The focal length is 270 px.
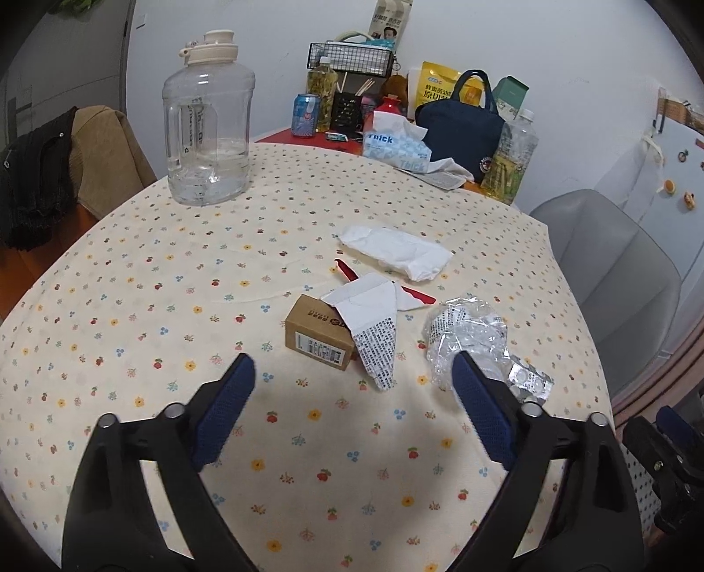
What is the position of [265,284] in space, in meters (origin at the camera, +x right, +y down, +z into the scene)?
(-0.073, 0.002, 0.222)

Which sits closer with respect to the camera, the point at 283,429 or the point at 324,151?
the point at 283,429

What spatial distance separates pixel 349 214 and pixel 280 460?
0.918 feet

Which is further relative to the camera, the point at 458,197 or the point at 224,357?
the point at 458,197

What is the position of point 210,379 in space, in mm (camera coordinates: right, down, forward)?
(-92, 63, 150)

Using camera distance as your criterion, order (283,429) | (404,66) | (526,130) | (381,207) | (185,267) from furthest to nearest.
1. (404,66)
2. (526,130)
3. (381,207)
4. (185,267)
5. (283,429)

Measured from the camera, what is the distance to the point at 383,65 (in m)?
0.613

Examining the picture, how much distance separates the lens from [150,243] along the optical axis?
0.753 feet

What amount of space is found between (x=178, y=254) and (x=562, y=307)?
464mm

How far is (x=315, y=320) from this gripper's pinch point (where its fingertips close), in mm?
42

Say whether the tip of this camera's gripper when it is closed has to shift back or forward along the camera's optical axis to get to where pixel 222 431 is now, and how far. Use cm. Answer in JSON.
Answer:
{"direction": "back", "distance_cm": 5.8}

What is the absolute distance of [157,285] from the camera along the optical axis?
0.194 meters

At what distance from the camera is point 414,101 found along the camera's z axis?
0.712m

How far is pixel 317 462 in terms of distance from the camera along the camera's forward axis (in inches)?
5.04

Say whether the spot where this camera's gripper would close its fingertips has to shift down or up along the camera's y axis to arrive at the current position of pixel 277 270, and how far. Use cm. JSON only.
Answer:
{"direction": "up", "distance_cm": 4.5}

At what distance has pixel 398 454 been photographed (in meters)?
0.138

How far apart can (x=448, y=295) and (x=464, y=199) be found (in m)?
0.290

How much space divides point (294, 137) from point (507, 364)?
0.659m

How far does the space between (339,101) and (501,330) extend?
0.764 m

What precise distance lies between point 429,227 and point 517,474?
340 mm

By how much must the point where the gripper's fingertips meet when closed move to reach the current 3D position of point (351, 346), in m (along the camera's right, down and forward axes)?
(0.000, 0.004, 0.027)

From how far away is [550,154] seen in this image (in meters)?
0.738

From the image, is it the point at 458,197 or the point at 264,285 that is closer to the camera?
the point at 264,285

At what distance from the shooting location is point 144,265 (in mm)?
206

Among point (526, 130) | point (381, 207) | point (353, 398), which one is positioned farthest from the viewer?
point (526, 130)

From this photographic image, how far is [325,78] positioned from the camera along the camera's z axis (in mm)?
578

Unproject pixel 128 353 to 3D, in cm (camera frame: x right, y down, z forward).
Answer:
(-16.3, 5.2, 14.2)
